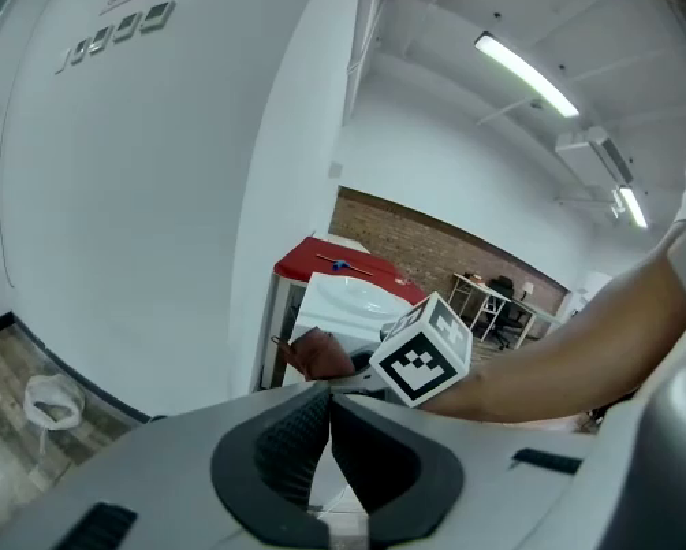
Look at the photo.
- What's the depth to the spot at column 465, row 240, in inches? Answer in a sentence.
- From the viewpoint of this photo, the spot at column 465, row 240 is 116.4 in away.
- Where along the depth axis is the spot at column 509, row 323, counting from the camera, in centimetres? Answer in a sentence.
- From the lens, the spot at column 509, row 323 is about 278.6 cm away.
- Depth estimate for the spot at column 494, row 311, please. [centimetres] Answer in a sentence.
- The spot at column 494, row 311 lies at roughly 260.1 cm from the camera.
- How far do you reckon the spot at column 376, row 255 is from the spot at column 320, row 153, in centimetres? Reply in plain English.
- Straight-line distance, the spot at column 376, row 255 to the spot at column 320, row 153: 194.4 cm.
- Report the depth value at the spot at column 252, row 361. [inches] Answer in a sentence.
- From where the picture was taken, the spot at column 252, row 361 is about 30.2 in away.
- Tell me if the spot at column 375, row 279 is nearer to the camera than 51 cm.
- No
